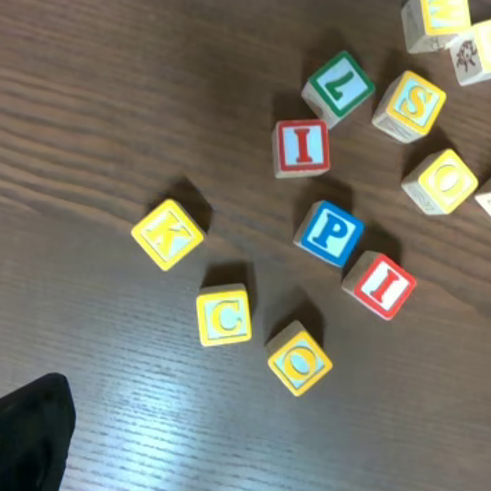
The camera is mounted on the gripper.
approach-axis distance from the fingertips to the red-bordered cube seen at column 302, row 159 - 19cm
